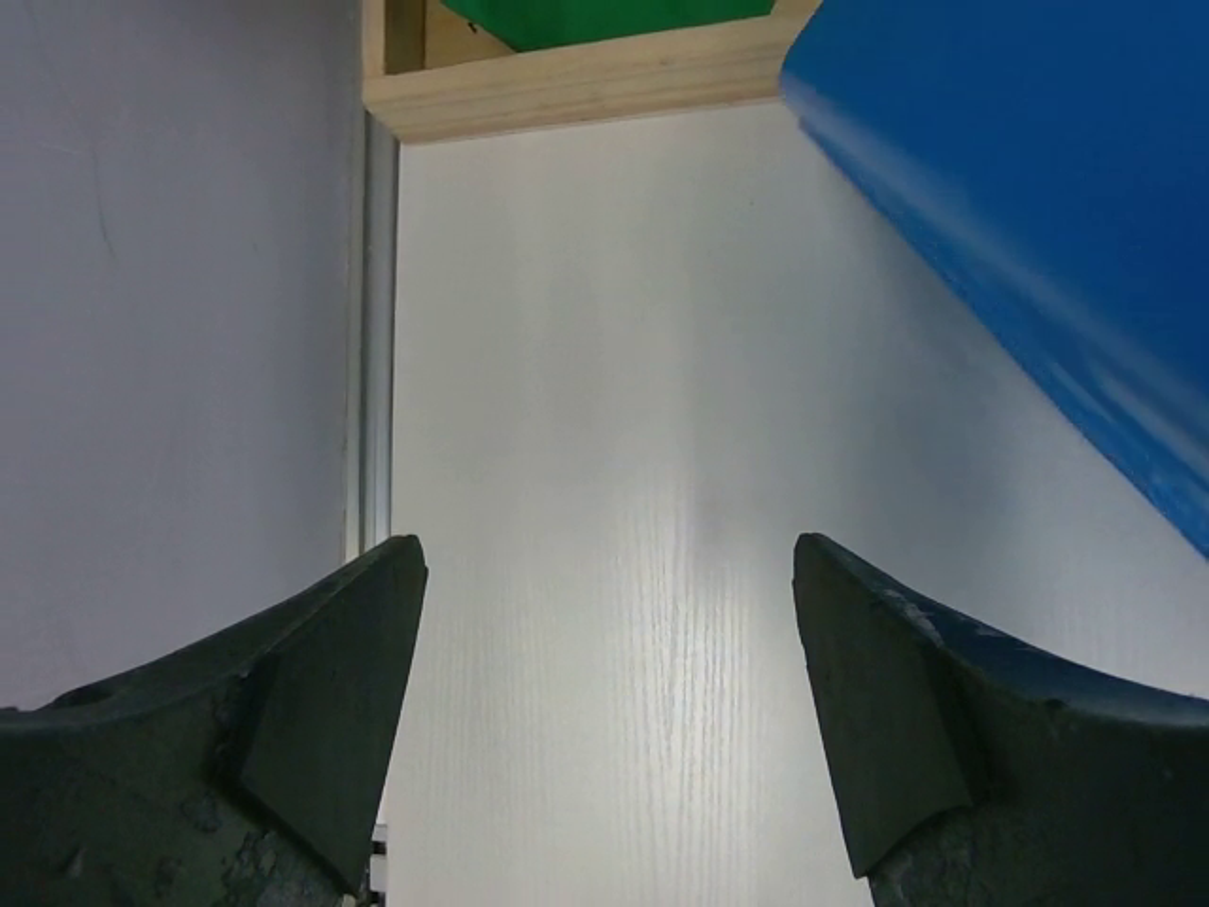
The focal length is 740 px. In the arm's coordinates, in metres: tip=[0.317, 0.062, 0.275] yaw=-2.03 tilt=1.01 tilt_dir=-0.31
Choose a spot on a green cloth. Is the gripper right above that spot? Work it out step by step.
Green cloth: at (539, 33)
Spot straight below the gripper: (718, 538)
Offset right in the picture ≈ -0.089 m
Offset up in the picture ≈ 0.276 m
Picture right, in the arm's axes = (cos(yaw), sin(yaw)) = (cos(-2.03), sin(-2.03)) = (-0.443, -0.896)
Picture up, in the arm's axes = (-sin(yaw), cos(yaw)) = (0.896, -0.443)
Move = offset right × picture right + offset up × picture up = -0.089 × (-0.443, -0.896) + 0.276 × (0.896, -0.443) = (0.287, -0.043) m
New position = tip + move = (0.317, 0.062) + (0.287, -0.043) = (0.604, 0.019) m
Length of the move = √(0.287² + (-0.043)²) = 0.290 m
Lined up (within 0.02 m)? 0.290 ≥ 0.02, so no
